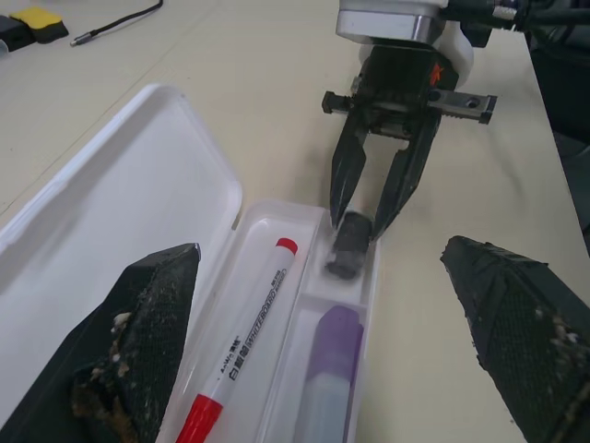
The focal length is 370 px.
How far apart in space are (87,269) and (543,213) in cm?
27.6

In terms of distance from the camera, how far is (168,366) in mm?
76

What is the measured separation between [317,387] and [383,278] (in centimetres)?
7.6

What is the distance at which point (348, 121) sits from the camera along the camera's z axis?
0.722 ft

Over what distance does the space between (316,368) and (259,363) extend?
31mm

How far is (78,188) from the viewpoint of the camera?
14.5 centimetres

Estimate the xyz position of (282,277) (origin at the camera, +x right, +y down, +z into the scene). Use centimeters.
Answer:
(-0.7, 3.2, 21.9)

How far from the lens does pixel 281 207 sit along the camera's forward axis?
0.26 meters

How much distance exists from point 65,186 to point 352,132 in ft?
0.49

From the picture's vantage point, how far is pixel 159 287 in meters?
0.07

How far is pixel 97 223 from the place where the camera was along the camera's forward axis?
154 millimetres

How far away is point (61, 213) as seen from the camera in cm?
13.9

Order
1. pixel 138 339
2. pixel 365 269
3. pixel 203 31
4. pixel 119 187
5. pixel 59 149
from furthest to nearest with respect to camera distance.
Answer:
1. pixel 203 31
2. pixel 59 149
3. pixel 365 269
4. pixel 119 187
5. pixel 138 339

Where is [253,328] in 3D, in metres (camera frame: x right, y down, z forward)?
(-0.022, 0.056, 0.197)

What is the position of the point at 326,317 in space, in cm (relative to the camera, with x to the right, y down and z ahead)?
(1.7, 5.0, 19.3)

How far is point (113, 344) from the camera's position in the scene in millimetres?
60

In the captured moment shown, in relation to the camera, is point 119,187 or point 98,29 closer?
point 119,187

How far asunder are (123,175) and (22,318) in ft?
0.23

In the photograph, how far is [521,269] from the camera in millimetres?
73

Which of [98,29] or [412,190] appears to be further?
[98,29]

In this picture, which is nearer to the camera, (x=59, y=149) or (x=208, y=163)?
(x=208, y=163)

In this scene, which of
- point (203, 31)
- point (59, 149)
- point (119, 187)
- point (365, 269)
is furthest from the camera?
point (203, 31)
